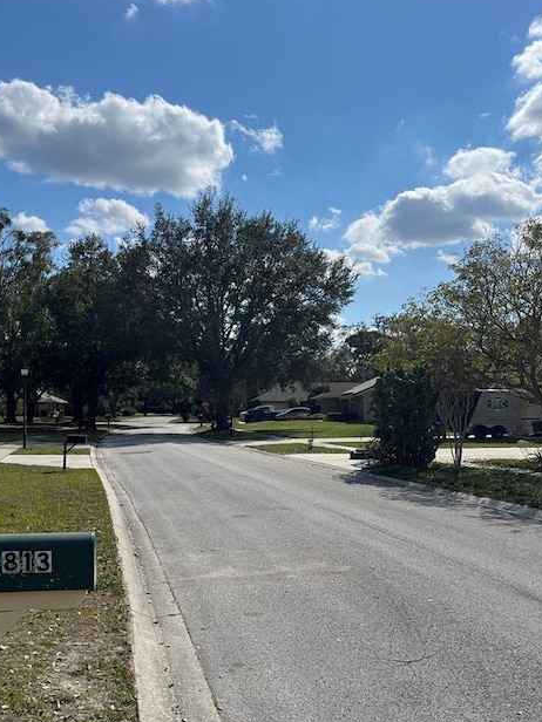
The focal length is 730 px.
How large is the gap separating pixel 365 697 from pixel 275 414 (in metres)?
66.4

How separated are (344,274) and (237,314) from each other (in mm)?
7418

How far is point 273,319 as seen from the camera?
46.0 m

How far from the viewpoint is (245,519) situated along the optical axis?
458 inches

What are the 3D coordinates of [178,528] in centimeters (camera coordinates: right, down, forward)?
(-142, 257, 1105)

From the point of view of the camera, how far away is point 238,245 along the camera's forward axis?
45694 mm

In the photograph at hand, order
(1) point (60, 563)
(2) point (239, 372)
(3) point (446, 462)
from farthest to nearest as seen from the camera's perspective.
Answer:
1. (2) point (239, 372)
2. (3) point (446, 462)
3. (1) point (60, 563)

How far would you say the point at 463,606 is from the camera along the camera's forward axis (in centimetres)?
643

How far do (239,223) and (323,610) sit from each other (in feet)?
135

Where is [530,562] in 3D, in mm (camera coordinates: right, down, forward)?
(3078, 2382, 8512)

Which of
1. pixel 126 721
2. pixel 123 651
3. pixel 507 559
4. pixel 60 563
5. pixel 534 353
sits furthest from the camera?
pixel 534 353

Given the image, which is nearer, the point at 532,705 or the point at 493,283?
the point at 532,705

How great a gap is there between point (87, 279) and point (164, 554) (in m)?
43.4

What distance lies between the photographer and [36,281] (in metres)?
48.3

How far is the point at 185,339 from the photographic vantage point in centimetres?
4535

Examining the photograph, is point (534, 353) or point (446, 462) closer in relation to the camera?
point (534, 353)

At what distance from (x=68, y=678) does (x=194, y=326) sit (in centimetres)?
4093

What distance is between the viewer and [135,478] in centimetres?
1878

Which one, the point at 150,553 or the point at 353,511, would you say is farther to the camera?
the point at 353,511

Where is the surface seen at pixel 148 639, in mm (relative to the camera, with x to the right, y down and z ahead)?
(-963, 2188, 5590)

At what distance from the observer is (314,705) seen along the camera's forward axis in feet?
14.3

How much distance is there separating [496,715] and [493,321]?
16.5 m

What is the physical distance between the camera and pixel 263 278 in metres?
45.8
